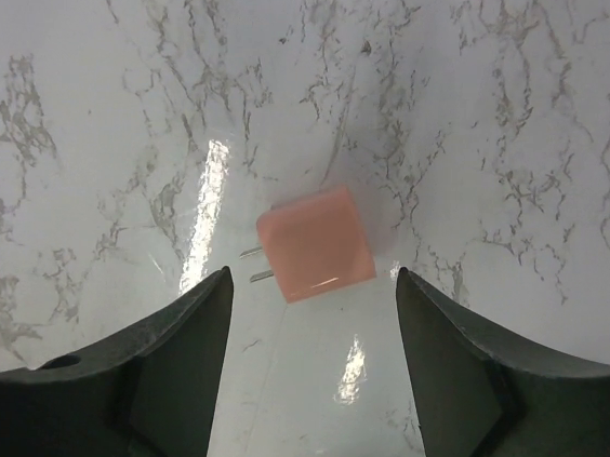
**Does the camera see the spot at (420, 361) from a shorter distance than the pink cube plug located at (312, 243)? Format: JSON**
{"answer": true}

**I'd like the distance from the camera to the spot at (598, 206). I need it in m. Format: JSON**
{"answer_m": 0.188}

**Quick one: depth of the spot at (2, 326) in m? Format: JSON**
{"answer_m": 0.240}

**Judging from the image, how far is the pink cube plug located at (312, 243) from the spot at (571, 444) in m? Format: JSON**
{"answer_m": 0.132}

